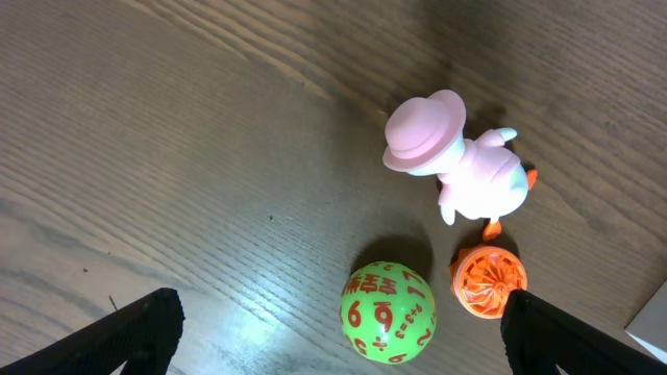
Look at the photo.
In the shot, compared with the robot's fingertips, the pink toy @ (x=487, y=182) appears higher.
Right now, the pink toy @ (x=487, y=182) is 166 mm from the gripper tips.
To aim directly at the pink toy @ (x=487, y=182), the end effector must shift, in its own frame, down.
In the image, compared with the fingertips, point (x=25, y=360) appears lower.
